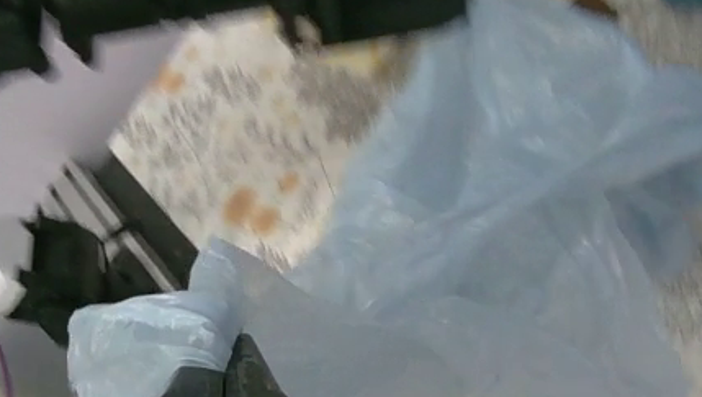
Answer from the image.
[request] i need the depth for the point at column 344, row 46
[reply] 0.356 meters
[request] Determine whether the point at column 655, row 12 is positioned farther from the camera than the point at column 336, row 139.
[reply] no
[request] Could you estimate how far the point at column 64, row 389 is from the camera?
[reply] 0.654 meters
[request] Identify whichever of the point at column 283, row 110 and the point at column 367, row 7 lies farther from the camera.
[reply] the point at column 283, row 110
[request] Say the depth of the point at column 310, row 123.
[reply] 0.629 meters
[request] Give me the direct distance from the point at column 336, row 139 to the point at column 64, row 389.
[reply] 0.362 meters
